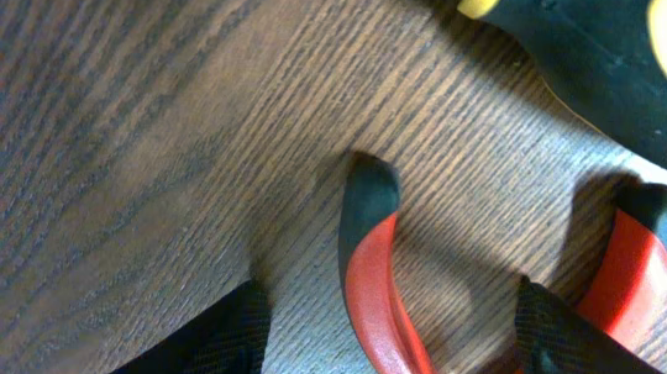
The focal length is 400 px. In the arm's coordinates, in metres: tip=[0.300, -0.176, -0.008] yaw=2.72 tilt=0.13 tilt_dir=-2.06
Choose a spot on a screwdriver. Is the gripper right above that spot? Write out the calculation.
Screwdriver: at (646, 15)
Where the gripper would land: (390, 302)
Offset right in the picture: about 0.035 m
Offset up in the picture: about 0.065 m
Picture right, in the arm's axes = (cos(yaw), sin(yaw)) = (cos(2.72), sin(2.72)) = (-0.912, 0.409)
Picture up, in the arm's axes = (-sin(yaw), cos(yaw)) = (-0.409, -0.912)
Move = offset right * picture right + offset up * picture up = 0.035 * (-0.912, 0.409) + 0.065 * (-0.409, -0.912) = (-0.059, -0.045) m
Goal = tip + move = (0.300, -0.176) + (-0.059, -0.045) = (0.241, -0.221) m
Distance to move = sqrt((-0.059)^2 + (-0.045)^2) = 0.074 m
Lined up (within 0.02 m)? 0.074 >= 0.02, so no
